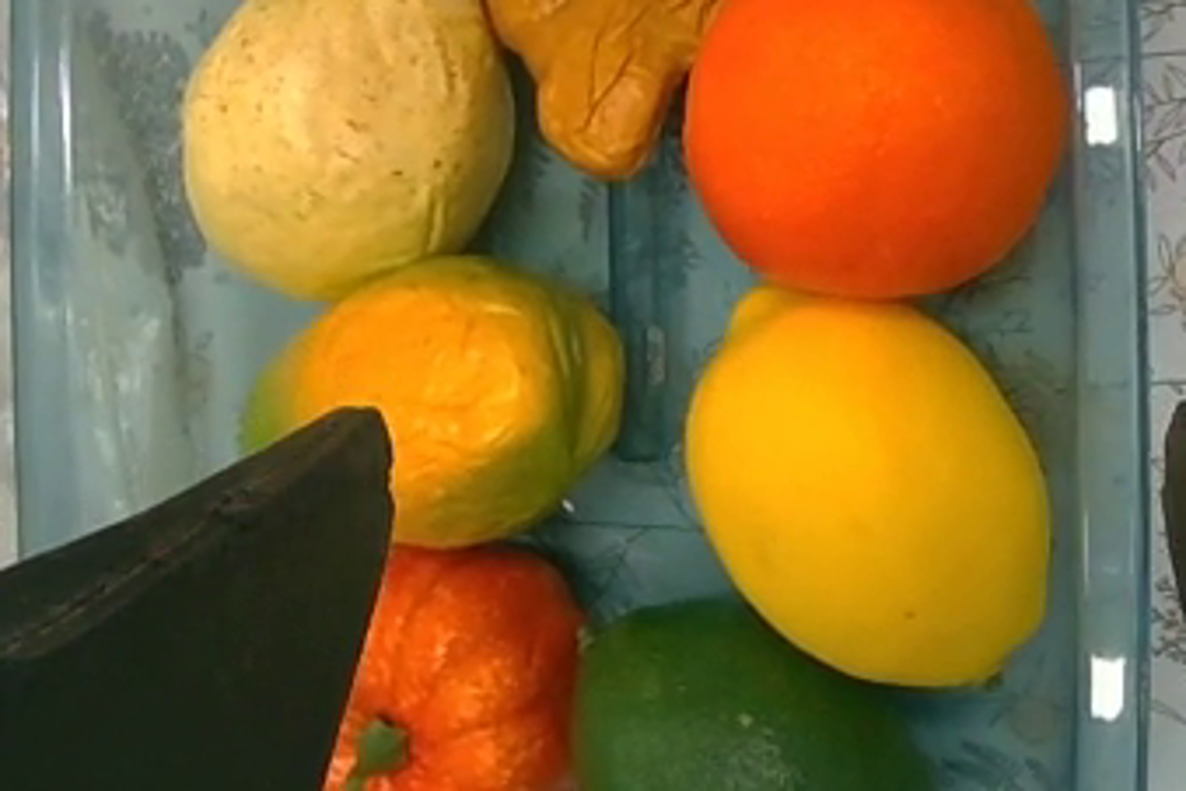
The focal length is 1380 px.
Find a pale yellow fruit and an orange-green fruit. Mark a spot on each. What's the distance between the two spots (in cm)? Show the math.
Pale yellow fruit: pixel (348, 113), depth: about 29.6 cm
Orange-green fruit: pixel (488, 365), depth: about 27.8 cm
Offset in the image plane: about 6.3 cm
Depth offset = 29.6 - 27.8 = 1.8 cm
Total distance = sqrt(offset in the image plane^2 + depth offset^2) = sqrt(6.3^2 + 1.8^2) = 6.6 cm
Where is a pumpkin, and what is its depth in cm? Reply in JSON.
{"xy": [449, 768], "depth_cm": 30.0}
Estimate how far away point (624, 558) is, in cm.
34.6
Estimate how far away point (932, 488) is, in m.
0.257
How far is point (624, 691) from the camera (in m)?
0.284
